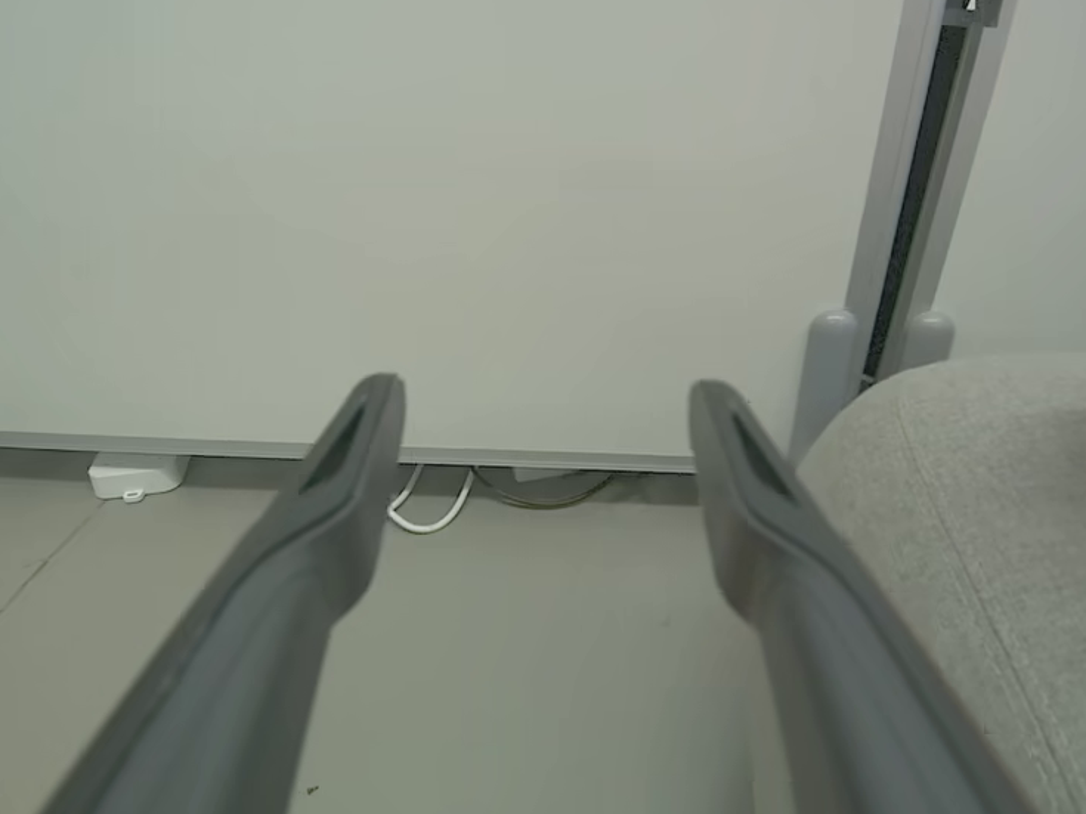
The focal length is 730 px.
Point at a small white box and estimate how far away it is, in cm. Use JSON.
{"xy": [127, 476], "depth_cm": 78.4}
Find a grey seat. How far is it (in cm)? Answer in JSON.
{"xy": [989, 476], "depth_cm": 27.6}
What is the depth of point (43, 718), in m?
0.564
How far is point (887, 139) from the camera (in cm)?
54.7
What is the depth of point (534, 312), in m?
0.645
